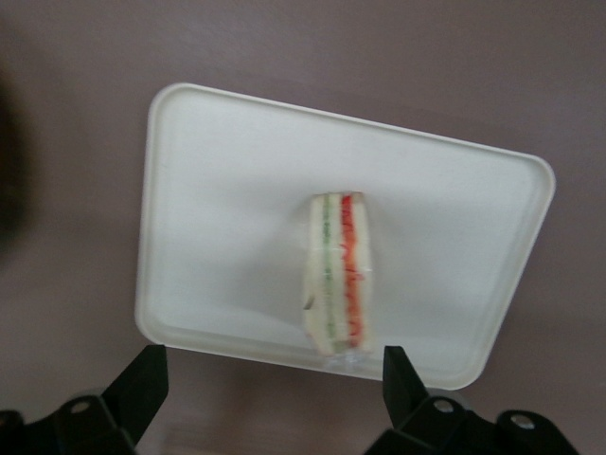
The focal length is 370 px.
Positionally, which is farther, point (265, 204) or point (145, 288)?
point (145, 288)

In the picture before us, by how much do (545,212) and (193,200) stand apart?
0.343 metres

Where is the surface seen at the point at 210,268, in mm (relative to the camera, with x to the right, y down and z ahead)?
(-97, 37, 374)

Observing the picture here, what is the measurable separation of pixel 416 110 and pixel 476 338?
0.254 metres

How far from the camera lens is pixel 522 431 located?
0.091 meters

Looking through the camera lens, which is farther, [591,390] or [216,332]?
[591,390]

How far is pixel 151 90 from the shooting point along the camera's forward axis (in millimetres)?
325

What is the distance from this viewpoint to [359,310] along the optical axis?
0.298 meters

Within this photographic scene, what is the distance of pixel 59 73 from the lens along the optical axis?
0.320m

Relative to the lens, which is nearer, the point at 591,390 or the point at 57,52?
the point at 57,52

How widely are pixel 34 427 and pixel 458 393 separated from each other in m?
0.430

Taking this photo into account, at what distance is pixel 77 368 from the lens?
411 millimetres

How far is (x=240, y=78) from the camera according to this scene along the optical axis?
322 millimetres

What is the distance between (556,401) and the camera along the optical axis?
0.429 metres

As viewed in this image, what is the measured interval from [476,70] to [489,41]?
24 mm

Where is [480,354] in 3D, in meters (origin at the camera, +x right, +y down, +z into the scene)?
(0.195, 0.137, 0.407)

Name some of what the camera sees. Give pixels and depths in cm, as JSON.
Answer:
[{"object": "sandwich", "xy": [339, 275], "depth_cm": 30.5}, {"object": "cream tray", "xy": [219, 189], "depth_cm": 34.9}]

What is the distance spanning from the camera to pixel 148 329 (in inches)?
15.25
